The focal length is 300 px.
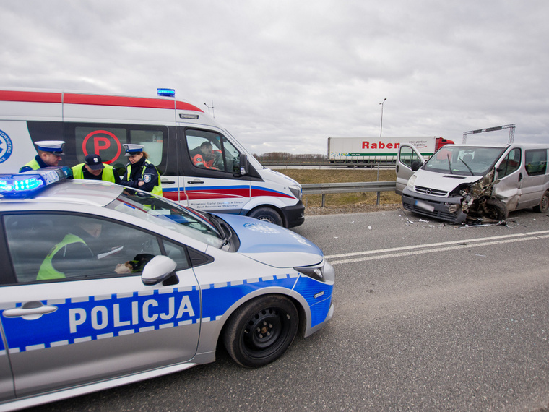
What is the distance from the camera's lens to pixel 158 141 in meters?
4.97

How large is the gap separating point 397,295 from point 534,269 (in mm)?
2501

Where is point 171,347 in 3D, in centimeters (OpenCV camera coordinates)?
(-72, 99, 211)

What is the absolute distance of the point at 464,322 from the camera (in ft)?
10.2

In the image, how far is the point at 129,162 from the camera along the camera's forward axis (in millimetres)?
4787

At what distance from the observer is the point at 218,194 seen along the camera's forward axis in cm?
528

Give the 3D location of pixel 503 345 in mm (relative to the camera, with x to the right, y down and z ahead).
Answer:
(2089, 1267, 2735)

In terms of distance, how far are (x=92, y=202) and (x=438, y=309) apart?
3544mm

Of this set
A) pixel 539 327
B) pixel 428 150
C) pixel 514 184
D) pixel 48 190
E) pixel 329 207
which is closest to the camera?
pixel 48 190

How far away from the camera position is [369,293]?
12.1ft

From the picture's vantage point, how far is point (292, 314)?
8.07ft

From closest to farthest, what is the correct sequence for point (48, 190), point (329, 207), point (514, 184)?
point (48, 190) → point (514, 184) → point (329, 207)

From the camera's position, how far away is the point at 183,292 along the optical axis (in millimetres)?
2040

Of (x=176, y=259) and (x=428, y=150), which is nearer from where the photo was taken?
(x=176, y=259)

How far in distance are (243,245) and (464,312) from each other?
2.60 meters

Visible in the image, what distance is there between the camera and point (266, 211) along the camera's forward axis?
5504 mm

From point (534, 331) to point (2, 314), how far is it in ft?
14.2

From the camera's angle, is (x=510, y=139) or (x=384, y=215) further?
(x=510, y=139)

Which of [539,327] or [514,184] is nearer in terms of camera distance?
[539,327]

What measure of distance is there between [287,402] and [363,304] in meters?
1.63

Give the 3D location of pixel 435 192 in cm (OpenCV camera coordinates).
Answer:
(390, -32, 724)

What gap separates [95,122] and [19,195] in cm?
314

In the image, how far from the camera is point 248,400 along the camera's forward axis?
6.98 ft
